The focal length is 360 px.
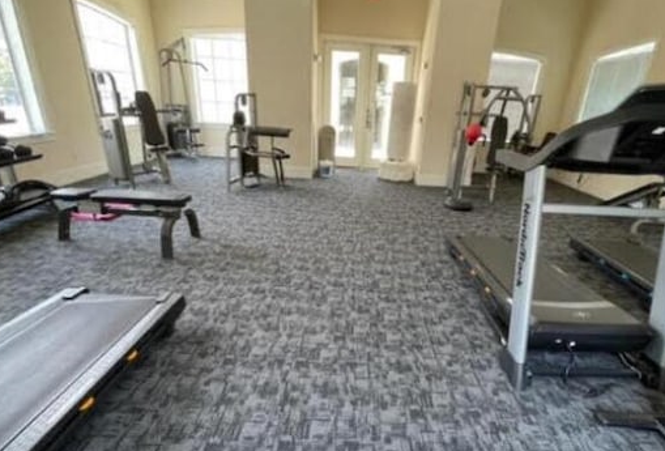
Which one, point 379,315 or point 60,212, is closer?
point 379,315

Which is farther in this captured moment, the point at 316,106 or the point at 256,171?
the point at 316,106

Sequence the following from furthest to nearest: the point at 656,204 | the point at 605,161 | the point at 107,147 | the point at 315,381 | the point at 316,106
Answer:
the point at 316,106, the point at 107,147, the point at 656,204, the point at 315,381, the point at 605,161

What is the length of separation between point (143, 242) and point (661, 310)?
12.4 ft

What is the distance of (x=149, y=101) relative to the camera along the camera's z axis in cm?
568

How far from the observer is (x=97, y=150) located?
6.18m

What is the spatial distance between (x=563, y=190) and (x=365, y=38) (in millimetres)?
4781

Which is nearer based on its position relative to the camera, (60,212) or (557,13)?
(60,212)

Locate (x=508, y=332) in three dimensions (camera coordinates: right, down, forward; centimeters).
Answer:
(97, 59, 189)

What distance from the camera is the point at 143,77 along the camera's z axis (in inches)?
307

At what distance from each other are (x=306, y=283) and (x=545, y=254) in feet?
7.96

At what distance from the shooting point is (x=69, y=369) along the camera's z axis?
1538 mm

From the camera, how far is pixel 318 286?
2.66 m

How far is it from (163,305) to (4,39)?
491cm

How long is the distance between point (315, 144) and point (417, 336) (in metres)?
5.38

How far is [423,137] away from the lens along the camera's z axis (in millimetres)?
6229

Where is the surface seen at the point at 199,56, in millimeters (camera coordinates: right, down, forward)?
(-2867, -3665, 8326)

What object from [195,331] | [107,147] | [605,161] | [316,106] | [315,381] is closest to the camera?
[605,161]

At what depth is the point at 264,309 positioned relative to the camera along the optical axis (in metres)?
2.36

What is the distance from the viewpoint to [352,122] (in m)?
7.79

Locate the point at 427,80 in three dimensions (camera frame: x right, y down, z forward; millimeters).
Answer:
(1613, -2405, 6030)

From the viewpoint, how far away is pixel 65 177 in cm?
553

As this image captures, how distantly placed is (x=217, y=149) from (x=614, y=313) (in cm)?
835
